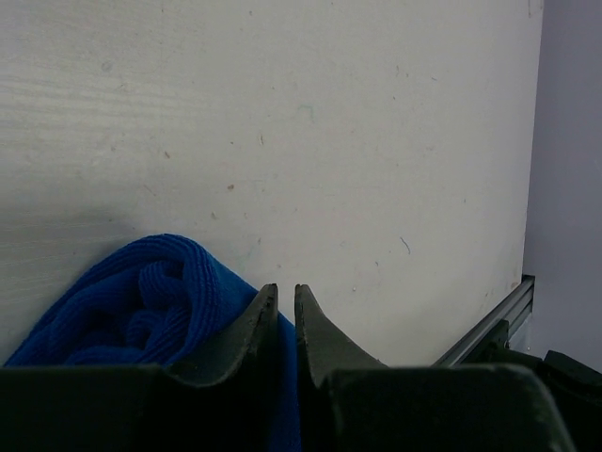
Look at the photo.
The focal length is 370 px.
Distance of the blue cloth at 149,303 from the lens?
4.7 inches.
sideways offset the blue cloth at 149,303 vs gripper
Left 1.7 inches.
